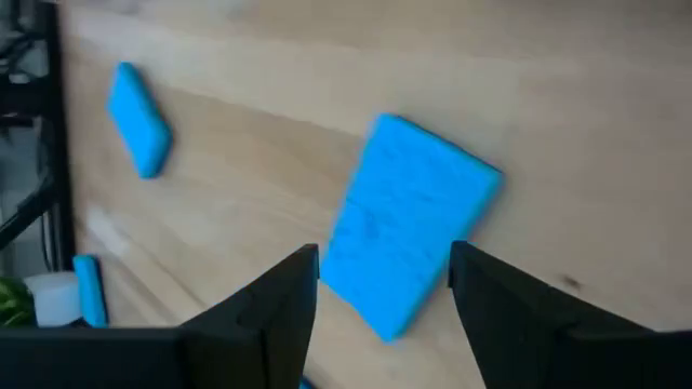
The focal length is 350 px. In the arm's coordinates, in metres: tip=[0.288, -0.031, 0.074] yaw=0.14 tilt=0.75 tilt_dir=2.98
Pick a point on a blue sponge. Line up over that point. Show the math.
Blue sponge: pixel (424, 188)
Going straight down, the gripper lands at: (462, 223)
Gap right in the picture: about -0.019 m
Gap up in the picture: about 0.014 m
Picture right, in the arm's axes = (cos(yaw), sin(yaw)) = (cos(0.14), sin(0.14)) = (0.990, 0.140)
Picture up, in the arm's axes = (-sin(yaw), cos(yaw)) = (-0.140, 0.990)
Move = gap right * picture right + gap up * picture up = -0.019 * (0.990, 0.140) + 0.014 * (-0.140, 0.990) = (-0.021, 0.011) m
Target = tip + move = (0.288, -0.031) + (-0.021, 0.011) = (0.267, -0.020) m
Length of the move = sqrt((-0.021)^2 + 0.011^2) = 0.024 m
Already lined up (within 0.02 m)? 0.024 >= 0.02, so no
